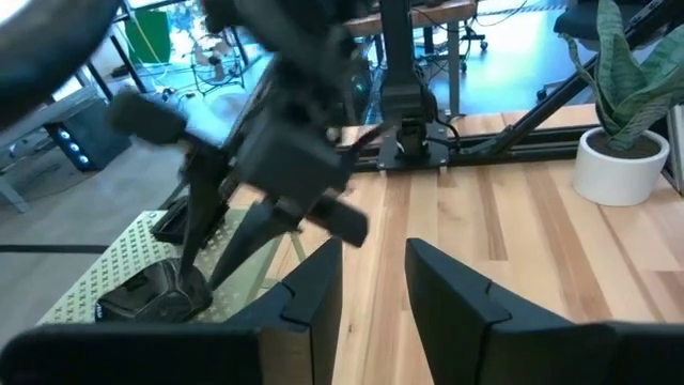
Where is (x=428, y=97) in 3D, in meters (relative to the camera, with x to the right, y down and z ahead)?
(0.132, -0.155, 0.546)

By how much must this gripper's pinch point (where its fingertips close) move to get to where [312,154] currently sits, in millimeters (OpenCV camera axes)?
(-27, -41, 71)

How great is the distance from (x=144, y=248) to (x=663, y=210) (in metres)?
0.651

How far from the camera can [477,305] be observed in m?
0.064

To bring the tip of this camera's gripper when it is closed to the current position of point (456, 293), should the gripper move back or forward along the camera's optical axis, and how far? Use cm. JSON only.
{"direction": "back", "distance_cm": 4.0}

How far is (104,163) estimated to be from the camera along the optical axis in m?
3.210

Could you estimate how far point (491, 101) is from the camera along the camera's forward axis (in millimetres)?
2555

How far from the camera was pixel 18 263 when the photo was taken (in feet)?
7.409

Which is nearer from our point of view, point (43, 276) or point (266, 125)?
point (266, 125)

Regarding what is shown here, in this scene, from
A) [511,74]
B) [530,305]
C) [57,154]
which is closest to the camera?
[530,305]

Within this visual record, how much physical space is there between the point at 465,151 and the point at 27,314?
2400 millimetres

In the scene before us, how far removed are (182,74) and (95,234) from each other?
113.72 inches

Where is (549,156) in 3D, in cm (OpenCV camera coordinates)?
(34.3, -6.6, 57.4)

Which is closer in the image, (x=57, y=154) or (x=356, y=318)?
(x=356, y=318)

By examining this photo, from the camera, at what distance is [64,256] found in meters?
2.217

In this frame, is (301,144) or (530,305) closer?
(530,305)

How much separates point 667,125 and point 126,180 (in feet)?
10.969

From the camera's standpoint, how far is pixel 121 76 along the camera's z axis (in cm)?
430.5

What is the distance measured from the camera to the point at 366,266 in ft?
1.588

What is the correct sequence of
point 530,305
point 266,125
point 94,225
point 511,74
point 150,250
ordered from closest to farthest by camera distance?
point 530,305
point 266,125
point 150,250
point 94,225
point 511,74

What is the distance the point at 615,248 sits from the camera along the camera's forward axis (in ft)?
1.382

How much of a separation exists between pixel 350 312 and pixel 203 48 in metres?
4.697

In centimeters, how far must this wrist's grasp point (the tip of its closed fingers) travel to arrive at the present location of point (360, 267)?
38.3

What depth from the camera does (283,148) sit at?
0.579ft

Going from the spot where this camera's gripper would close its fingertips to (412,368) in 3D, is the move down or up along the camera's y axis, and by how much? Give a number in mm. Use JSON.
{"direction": "down", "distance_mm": 162}

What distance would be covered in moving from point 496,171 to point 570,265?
0.691 feet

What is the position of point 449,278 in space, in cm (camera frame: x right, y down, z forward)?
(2.3, 1.8, 7.6)
